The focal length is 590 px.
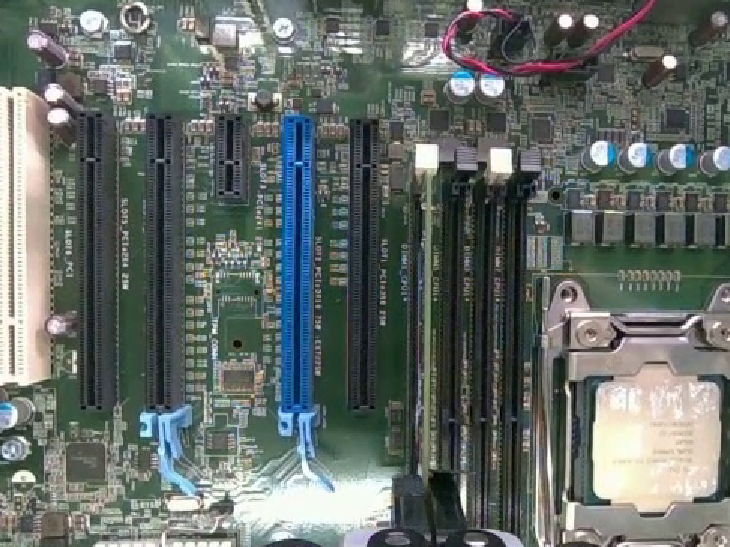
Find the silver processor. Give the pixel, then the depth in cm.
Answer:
(655, 445), 18.4 cm

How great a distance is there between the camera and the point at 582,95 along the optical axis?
0.194 meters

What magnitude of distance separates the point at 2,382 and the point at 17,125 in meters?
0.074

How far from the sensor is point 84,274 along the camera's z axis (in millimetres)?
181

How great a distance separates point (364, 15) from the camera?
0.634 ft

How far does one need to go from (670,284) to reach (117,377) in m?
0.182

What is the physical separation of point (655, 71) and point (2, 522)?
0.252 metres

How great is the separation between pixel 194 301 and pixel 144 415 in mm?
38

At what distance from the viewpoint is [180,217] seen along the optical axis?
189 millimetres

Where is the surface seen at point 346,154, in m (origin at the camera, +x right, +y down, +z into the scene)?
(-0.006, -0.038, 0.192)

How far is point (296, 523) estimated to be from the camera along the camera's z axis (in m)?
0.188

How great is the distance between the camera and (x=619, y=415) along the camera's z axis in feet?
0.606

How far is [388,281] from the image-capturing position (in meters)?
0.191

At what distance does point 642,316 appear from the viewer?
18.9cm

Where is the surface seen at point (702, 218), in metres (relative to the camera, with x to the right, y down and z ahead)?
(0.110, -0.018, 0.187)

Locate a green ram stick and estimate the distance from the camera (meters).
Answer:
[428, 316], 0.184 meters
